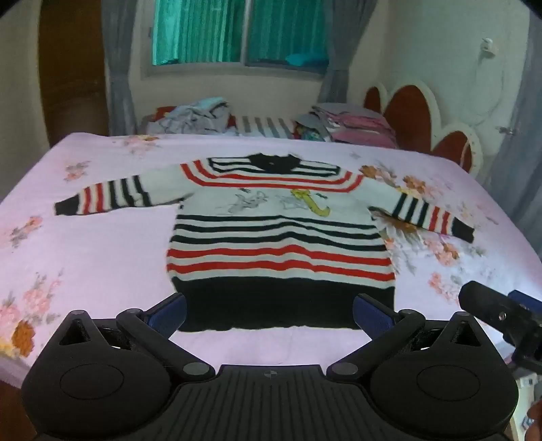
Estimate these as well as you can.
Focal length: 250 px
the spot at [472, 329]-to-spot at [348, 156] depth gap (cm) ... 64.6
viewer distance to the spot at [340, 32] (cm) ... 157.6
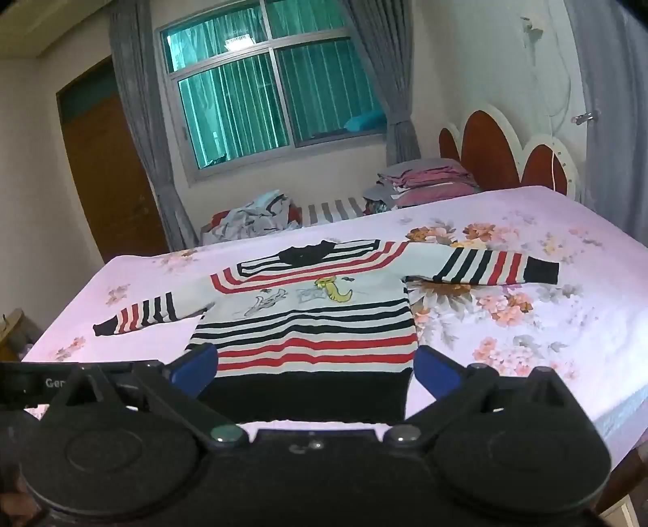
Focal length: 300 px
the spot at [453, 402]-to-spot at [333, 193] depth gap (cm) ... 222.8
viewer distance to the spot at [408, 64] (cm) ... 180.7
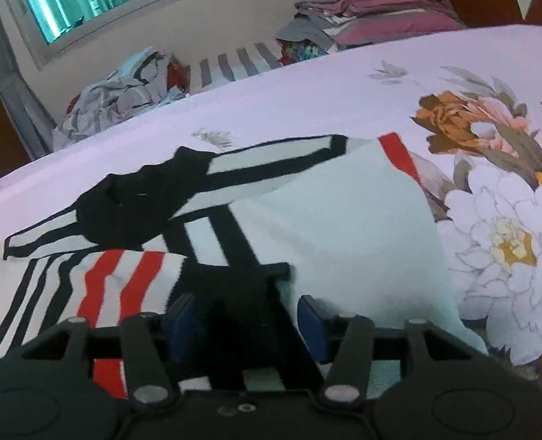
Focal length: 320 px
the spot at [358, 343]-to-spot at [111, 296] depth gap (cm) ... 11.8
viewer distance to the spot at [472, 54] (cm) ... 34.7
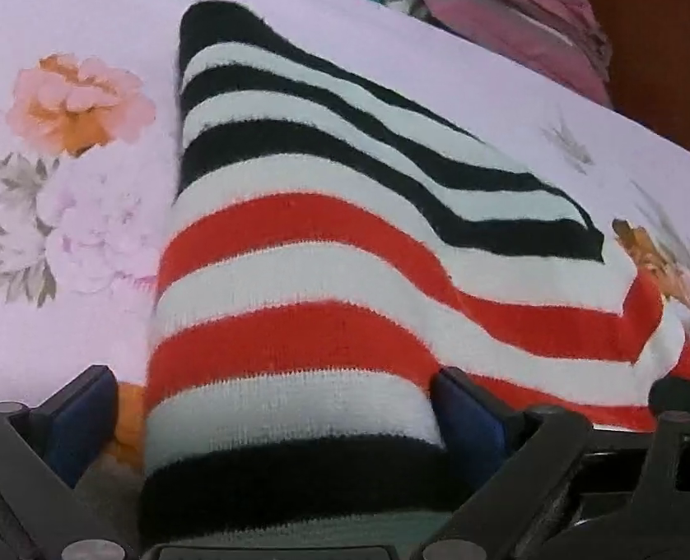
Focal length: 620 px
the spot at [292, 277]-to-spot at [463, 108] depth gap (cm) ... 23.7
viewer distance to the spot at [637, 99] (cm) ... 121.6
